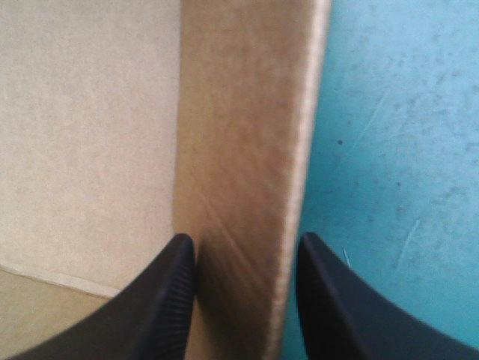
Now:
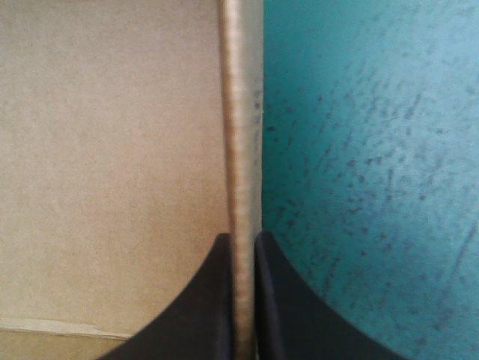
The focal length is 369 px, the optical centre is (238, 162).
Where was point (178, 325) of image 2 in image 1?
on the gripper
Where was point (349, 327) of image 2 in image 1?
on the gripper
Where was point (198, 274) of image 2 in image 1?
on the gripper
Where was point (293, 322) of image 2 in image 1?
on the gripper
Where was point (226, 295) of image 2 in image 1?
on the gripper
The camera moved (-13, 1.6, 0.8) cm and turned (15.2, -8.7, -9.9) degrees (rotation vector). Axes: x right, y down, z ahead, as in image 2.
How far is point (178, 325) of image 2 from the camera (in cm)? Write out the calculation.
In image 1: it moves with the camera, so can't triangulate
Estimated depth ~ 7.0 cm
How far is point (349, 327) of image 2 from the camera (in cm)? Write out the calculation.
In image 1: it moves with the camera, so can't triangulate
Estimated depth ~ 7.0 cm
